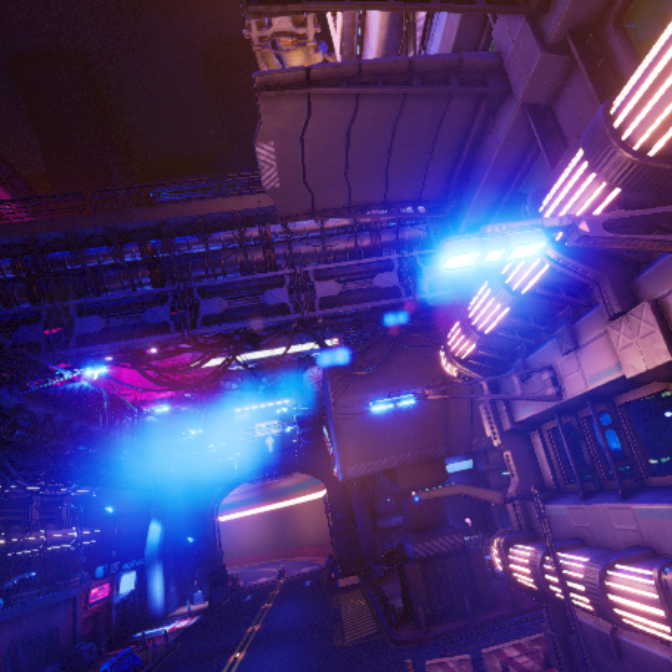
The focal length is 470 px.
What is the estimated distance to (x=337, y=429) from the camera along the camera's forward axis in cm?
2358

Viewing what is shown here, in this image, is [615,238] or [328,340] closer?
[615,238]

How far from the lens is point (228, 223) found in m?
20.6

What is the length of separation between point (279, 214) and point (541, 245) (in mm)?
8524

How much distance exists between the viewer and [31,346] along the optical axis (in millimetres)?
20438

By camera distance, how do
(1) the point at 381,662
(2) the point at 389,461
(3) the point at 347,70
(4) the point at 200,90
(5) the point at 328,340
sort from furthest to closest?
(4) the point at 200,90 > (5) the point at 328,340 > (2) the point at 389,461 > (1) the point at 381,662 > (3) the point at 347,70

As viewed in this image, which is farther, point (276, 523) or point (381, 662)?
point (276, 523)

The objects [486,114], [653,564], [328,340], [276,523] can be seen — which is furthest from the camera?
[276,523]

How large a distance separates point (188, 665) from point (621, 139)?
31118 millimetres

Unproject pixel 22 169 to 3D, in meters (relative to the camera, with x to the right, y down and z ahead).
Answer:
(-51.16, -27.52, 81.73)

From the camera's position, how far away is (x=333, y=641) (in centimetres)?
2401

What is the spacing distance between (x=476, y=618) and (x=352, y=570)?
85.3 feet

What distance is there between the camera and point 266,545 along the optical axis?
79.6 meters

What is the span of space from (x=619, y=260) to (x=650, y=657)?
5730 mm

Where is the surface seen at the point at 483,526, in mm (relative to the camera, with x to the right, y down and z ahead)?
(16674, 21318, 51896)

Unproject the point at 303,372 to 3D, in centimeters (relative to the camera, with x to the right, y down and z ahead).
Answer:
(-382, 455, 5904)

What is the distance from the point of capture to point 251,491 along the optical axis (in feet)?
259

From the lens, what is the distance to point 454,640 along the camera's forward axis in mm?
15451

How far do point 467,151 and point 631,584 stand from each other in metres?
7.83

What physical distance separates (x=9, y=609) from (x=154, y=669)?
323 inches

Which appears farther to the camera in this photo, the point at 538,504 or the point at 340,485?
the point at 340,485

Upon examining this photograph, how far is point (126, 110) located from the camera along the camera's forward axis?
242ft

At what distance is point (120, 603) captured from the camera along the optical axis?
40511 millimetres
